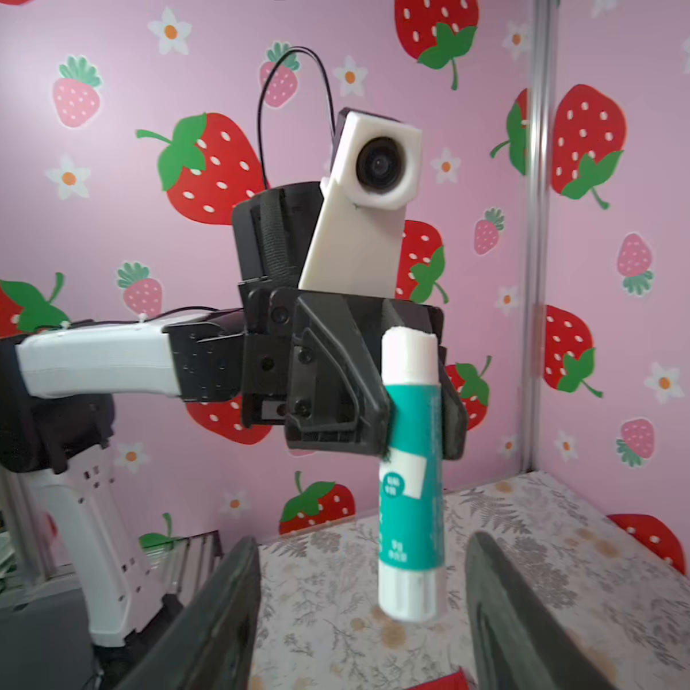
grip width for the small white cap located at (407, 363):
2.1 cm
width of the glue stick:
2.1 cm
